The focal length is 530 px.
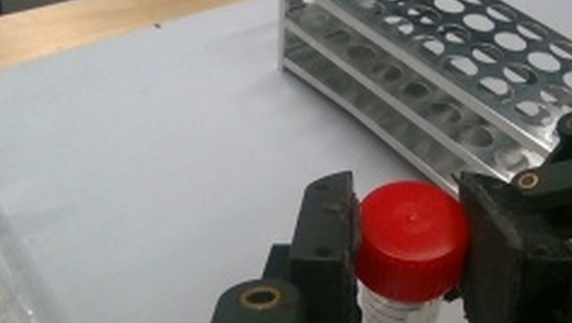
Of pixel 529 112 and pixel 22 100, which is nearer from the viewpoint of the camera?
pixel 529 112

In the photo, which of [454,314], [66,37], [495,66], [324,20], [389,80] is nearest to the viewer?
[454,314]

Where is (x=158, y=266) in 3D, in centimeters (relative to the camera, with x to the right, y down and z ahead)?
(-6.2, 5.2, 26.3)

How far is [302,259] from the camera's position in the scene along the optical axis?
0.076 meters

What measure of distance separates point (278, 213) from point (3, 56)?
25.7 centimetres

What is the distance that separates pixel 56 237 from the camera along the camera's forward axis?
274 mm

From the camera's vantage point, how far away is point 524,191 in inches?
4.88

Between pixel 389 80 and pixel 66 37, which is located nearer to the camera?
pixel 389 80

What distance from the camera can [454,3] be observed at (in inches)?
12.59

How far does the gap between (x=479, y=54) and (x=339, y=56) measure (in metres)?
0.085

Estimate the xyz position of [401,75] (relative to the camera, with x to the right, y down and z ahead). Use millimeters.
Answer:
(69, -50, 309)

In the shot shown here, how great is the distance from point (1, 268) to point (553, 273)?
0.170m

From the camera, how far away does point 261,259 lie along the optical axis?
0.267m

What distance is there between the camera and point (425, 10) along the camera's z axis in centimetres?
31.4

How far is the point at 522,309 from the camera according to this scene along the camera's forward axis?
0.069 meters

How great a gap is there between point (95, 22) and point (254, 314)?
0.434m

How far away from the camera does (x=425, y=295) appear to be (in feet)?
0.308

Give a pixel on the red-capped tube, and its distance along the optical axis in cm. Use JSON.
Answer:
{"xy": [399, 319], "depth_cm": 10.1}
